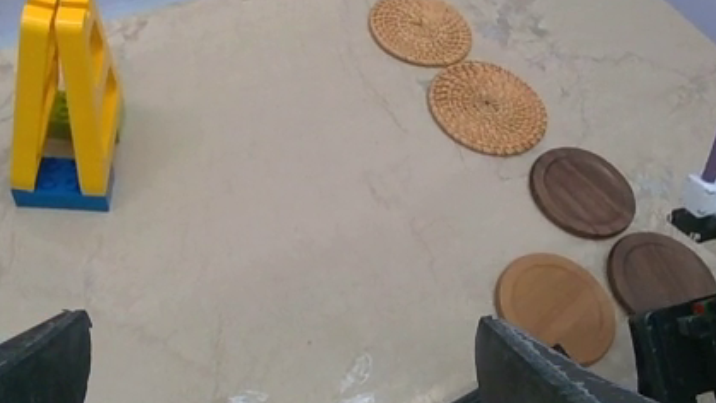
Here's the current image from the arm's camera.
**Question:** Does the dark brown wooden coaster located at (578, 190) measure less than 18 centimeters from side to side? Reply YES or NO.
**Answer:** YES

**Question:** How far off is the dark brown wooden coaster located at (578, 190) from whoever took this picture?
**Answer:** approximately 54.8 centimeters

**Question:** How much distance separates the camera from the light tan round wooden coaster located at (544, 294)?
**Answer:** approximately 49.2 centimeters

